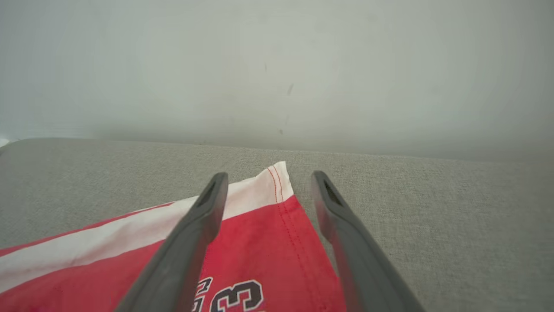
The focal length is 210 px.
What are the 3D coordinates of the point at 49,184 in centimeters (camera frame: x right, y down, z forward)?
(-30.3, 1.8, 26.7)

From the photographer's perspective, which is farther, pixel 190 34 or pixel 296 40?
pixel 190 34

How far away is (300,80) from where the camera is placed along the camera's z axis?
28.8 centimetres

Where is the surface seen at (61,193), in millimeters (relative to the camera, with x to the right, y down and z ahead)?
(-262, 27, 244)

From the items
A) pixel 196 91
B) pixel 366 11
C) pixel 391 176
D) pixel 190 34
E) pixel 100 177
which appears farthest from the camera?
pixel 196 91

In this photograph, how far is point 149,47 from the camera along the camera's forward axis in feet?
0.996

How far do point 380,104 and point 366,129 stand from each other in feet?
0.149

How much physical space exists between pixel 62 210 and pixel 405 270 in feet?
1.063

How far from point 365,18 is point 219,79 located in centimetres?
20.6

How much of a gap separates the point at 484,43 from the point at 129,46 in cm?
45.2

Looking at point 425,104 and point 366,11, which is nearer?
point 366,11

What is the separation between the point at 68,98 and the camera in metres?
0.438

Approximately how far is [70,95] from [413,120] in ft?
2.135

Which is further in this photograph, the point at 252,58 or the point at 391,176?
the point at 252,58

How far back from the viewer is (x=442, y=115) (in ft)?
0.906

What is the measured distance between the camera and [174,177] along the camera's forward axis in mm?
221

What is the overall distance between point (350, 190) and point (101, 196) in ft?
0.832

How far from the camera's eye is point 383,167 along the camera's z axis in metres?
0.177

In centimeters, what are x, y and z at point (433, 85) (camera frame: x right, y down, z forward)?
(18.9, -10.4, 25.1)

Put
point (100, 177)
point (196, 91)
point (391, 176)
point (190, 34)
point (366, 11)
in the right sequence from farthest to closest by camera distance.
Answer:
point (196, 91) > point (190, 34) > point (100, 177) > point (366, 11) > point (391, 176)

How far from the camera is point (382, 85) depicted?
0.874ft

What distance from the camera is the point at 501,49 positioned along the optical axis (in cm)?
20.6

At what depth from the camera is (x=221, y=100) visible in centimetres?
34.7
